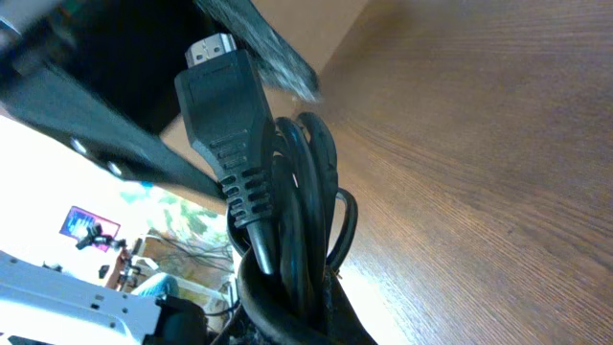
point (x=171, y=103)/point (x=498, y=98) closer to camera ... point (x=171, y=103)
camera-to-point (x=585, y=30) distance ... 29.1 cm
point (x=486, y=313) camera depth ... 24.1 cm
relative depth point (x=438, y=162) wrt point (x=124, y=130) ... 24.8 cm
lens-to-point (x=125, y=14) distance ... 12.8 cm
